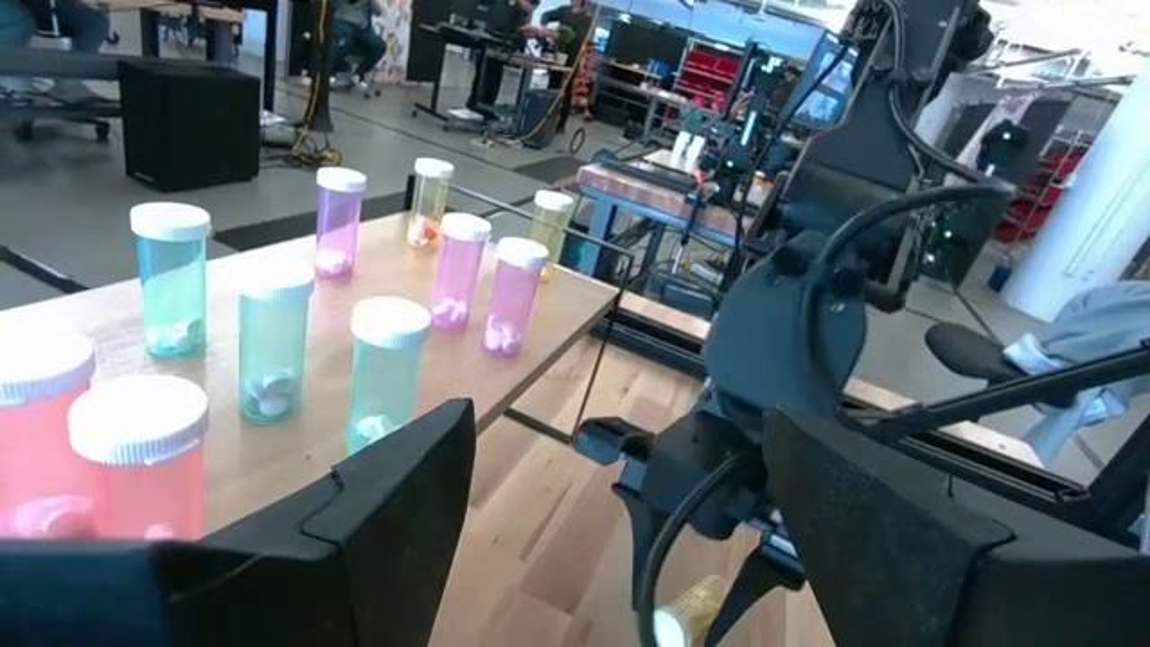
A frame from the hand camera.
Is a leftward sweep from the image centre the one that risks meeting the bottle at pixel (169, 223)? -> yes
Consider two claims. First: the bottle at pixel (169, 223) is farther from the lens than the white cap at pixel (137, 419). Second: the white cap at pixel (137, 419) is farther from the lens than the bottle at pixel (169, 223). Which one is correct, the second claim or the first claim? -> the first claim
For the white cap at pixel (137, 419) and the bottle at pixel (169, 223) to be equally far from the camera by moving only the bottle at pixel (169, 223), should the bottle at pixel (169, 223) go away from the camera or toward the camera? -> toward the camera
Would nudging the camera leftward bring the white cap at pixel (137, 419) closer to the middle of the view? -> yes
